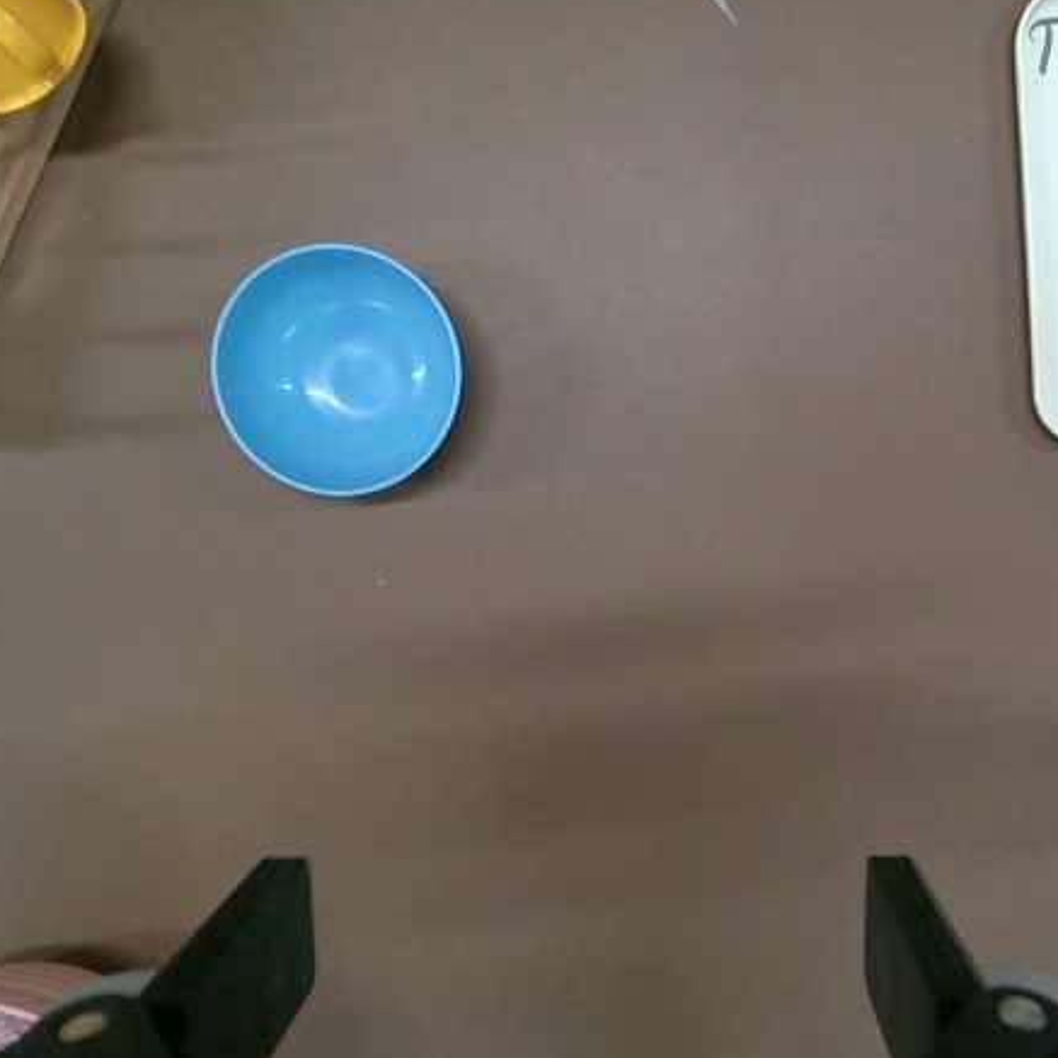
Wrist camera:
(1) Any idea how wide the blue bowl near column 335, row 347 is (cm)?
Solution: 13.2 centimetres
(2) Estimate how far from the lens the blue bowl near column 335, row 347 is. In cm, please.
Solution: 54.0 centimetres
